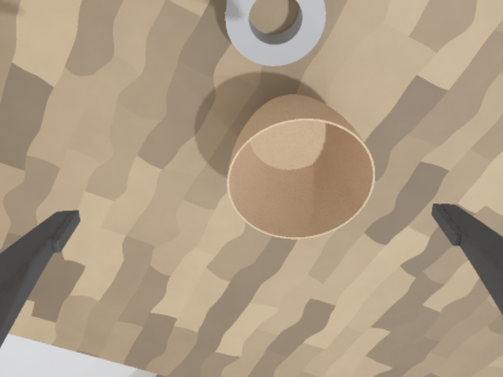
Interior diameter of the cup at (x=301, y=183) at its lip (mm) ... 88mm
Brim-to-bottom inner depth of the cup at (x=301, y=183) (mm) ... 59mm
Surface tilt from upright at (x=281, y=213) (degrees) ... 10 degrees
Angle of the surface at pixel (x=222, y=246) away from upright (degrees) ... 90 degrees
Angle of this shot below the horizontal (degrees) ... 53 degrees
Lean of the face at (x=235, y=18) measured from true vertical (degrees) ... 90 degrees
